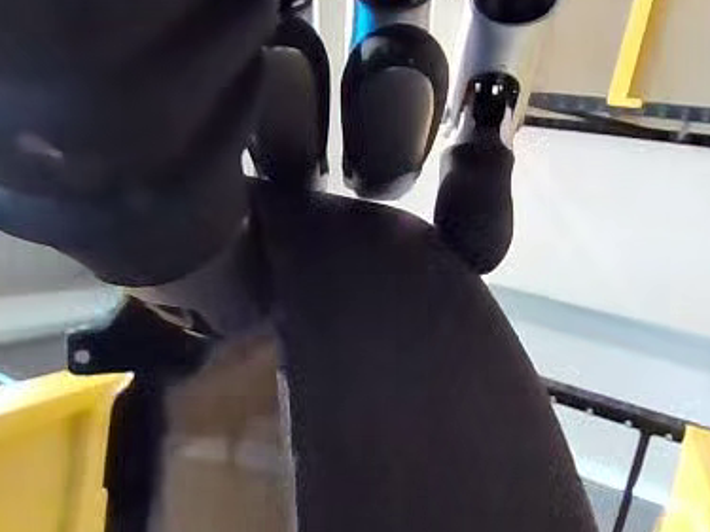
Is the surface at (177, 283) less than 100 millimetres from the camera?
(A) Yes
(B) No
(A)
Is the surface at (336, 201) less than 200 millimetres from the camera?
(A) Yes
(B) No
(A)
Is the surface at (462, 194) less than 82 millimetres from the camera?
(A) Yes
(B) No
(B)
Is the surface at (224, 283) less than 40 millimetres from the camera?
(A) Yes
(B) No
(B)
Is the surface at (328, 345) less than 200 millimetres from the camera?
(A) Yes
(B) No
(A)
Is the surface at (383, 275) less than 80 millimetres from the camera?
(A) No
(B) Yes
(A)
